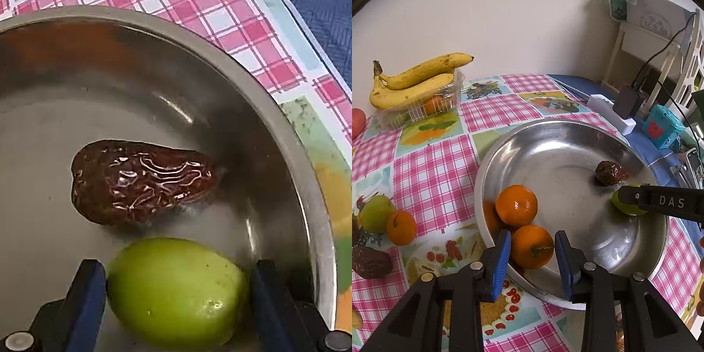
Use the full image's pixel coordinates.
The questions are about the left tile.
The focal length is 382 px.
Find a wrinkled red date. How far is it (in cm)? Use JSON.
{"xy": [141, 180], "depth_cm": 13.6}
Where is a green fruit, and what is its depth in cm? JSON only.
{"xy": [179, 294], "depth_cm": 10.9}
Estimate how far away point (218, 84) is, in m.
0.141
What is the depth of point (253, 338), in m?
0.127
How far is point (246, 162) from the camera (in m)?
0.142
